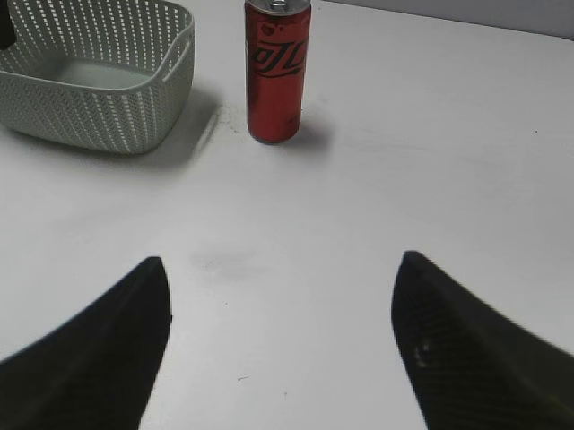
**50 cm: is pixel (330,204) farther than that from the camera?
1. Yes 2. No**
2

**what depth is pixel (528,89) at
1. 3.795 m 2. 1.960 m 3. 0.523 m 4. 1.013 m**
3

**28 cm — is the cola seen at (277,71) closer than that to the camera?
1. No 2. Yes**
1

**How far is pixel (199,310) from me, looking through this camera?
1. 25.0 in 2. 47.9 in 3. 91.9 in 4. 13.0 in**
4

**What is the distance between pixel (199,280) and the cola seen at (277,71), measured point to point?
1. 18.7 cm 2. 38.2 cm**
1

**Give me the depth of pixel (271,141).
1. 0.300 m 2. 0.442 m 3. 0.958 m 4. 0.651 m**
2

